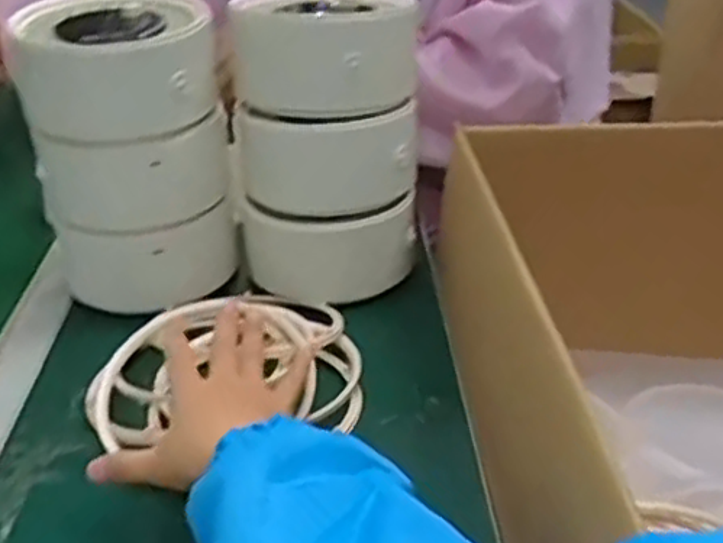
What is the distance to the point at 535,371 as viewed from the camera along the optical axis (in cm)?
43.6

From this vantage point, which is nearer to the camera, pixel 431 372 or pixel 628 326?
pixel 431 372

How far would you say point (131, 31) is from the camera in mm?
646

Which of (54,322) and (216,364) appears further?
(54,322)

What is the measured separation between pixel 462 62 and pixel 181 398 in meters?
0.460

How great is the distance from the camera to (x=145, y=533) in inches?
18.65

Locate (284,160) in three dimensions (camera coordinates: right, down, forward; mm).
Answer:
(-58, -84, 657)

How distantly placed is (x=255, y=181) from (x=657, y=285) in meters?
0.835

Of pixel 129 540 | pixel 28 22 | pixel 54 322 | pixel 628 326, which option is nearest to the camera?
pixel 129 540

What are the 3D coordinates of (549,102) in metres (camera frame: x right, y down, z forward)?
(0.178, -0.160, 0.817)

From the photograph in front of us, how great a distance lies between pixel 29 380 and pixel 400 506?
1.175ft

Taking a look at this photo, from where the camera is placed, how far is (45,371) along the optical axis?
2.064 feet

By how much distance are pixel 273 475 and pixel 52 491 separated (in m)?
0.208

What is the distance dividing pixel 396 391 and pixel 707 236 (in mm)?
721

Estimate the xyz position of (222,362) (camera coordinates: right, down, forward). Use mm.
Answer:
(-82, 54, 520)

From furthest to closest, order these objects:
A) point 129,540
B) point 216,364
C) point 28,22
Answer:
point 28,22, point 216,364, point 129,540

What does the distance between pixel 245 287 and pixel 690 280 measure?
2.593 feet

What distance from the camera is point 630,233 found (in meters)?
1.235

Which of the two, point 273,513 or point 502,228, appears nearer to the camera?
point 273,513

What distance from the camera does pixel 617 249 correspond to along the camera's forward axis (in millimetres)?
1272

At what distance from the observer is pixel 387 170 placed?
643 millimetres

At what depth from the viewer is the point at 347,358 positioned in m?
0.614

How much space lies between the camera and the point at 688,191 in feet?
3.566
